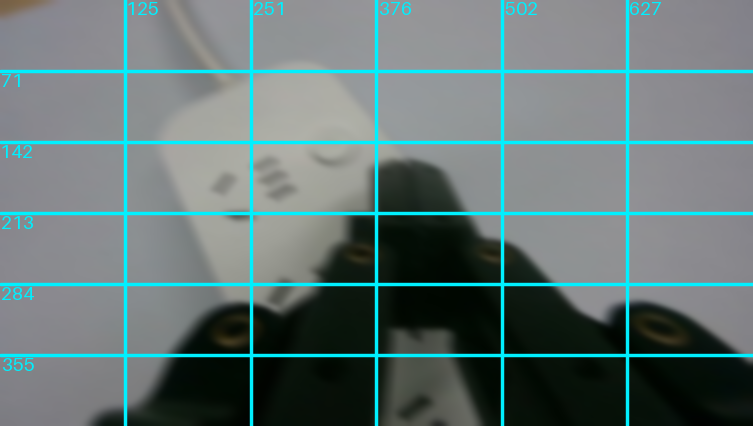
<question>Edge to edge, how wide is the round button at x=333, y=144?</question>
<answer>around 1.4 cm</answer>
